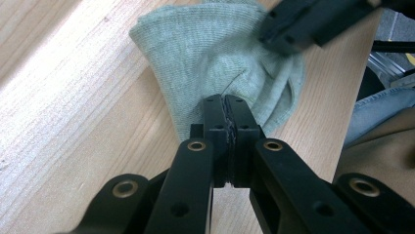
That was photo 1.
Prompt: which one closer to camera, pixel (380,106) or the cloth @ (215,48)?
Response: cloth @ (215,48)

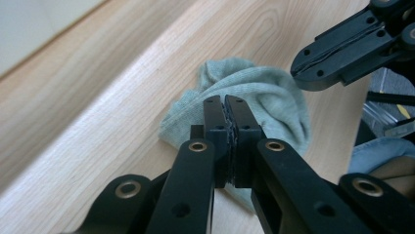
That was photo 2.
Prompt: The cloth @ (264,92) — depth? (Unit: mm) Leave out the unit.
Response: 133

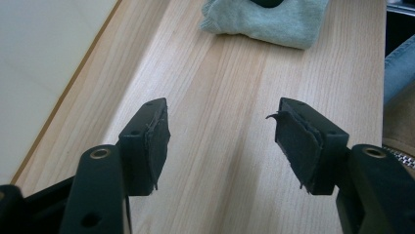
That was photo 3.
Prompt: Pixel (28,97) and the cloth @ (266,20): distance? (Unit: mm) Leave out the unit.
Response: 168

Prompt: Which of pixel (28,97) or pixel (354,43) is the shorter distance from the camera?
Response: pixel (28,97)

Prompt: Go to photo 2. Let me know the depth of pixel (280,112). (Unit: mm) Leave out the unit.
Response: 137

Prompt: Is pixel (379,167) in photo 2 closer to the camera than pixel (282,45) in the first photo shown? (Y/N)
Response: N

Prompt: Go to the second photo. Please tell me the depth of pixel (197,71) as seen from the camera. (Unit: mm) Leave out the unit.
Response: 154

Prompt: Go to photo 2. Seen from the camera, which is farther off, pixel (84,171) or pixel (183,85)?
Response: pixel (183,85)

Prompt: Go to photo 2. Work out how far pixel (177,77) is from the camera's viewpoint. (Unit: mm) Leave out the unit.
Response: 147

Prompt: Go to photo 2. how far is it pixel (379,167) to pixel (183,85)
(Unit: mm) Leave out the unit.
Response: 253

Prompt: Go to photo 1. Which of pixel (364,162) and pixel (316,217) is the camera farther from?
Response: pixel (364,162)

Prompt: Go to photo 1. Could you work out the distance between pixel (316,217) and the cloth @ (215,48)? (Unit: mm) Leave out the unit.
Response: 74

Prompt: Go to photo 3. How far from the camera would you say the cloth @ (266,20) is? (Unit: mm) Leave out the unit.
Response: 159

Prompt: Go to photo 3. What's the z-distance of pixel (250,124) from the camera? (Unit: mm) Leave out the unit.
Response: 143

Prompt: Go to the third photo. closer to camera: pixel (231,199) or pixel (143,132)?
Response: pixel (143,132)

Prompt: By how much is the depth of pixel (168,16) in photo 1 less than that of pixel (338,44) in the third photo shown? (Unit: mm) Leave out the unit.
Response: 87

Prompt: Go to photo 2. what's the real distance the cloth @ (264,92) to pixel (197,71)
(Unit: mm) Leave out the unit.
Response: 51

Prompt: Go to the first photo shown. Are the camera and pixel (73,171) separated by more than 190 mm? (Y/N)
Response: N

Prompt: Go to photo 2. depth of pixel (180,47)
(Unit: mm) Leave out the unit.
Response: 156

